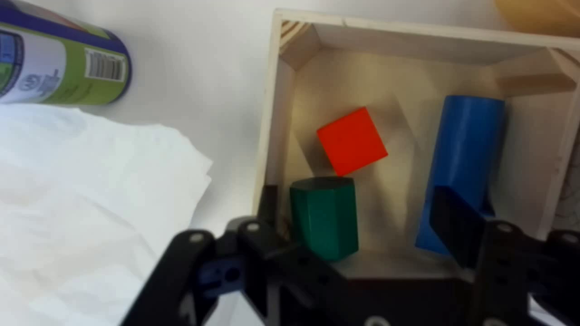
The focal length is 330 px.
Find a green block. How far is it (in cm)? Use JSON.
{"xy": [323, 198], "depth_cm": 18.2}
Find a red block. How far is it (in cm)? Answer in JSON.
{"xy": [349, 137], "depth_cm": 19.3}
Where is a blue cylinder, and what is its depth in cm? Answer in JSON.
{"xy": [472, 116], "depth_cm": 18.3}
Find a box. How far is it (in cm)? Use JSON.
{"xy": [349, 64], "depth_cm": 21.2}
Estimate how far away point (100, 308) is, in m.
0.268
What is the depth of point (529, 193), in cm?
17.1
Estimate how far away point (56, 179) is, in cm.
25.7
